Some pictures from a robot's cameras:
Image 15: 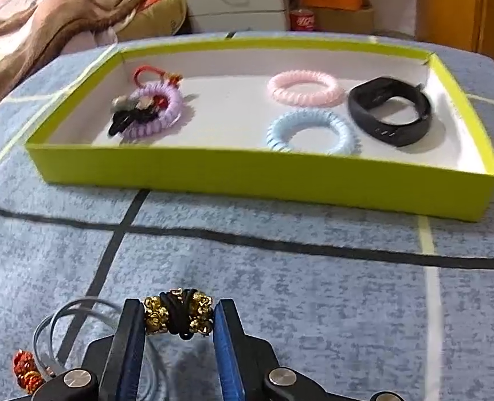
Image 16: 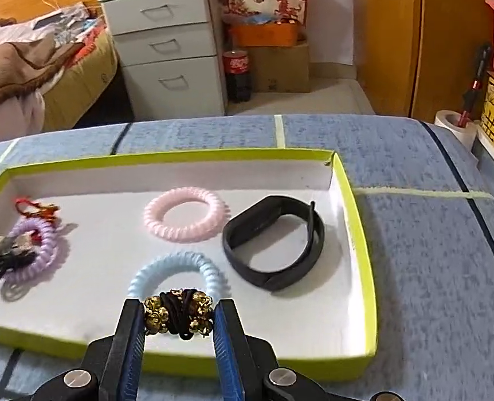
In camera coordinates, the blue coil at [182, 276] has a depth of 20.3 centimetres.
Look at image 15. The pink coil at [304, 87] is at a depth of 26.2 centimetres.
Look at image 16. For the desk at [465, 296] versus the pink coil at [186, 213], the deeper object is the pink coil.
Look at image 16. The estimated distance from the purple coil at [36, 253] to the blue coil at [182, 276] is 10.7 centimetres.
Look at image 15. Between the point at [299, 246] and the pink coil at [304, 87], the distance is 14.9 centimetres.
